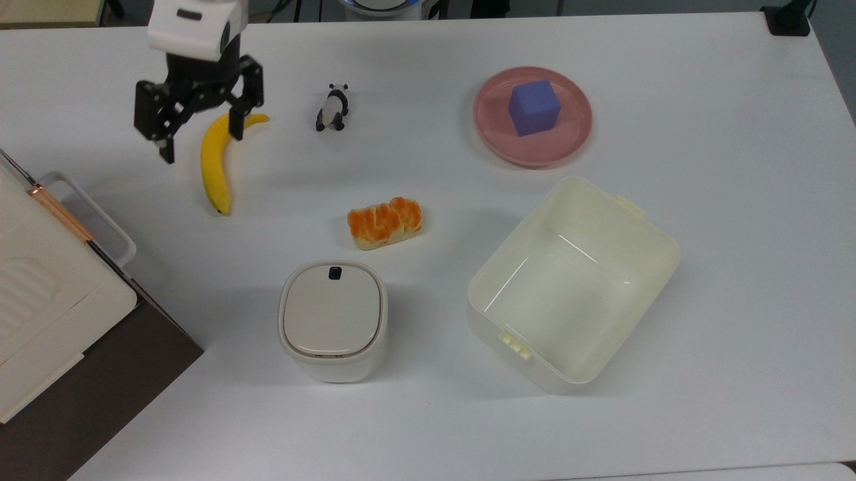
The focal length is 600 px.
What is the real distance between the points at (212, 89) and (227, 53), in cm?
6.5
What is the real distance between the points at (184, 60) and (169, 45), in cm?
6.9
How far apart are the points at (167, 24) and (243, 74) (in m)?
0.159
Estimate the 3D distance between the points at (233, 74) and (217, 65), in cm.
2.7
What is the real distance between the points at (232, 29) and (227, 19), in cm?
2.0
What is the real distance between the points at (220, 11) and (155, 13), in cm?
5.6
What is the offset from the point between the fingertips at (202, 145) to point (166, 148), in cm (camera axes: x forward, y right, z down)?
-4.8, -2.2, 1.1
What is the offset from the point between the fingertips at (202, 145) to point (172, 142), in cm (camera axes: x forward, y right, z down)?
-5.3, -1.4, 0.5
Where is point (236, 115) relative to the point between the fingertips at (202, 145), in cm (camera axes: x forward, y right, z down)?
0.3, 4.1, -3.8
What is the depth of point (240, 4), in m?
0.577
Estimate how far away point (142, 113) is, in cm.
63.1
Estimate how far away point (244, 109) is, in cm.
72.0
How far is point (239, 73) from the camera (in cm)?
68.8
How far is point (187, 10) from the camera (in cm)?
54.7
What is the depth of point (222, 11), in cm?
55.8
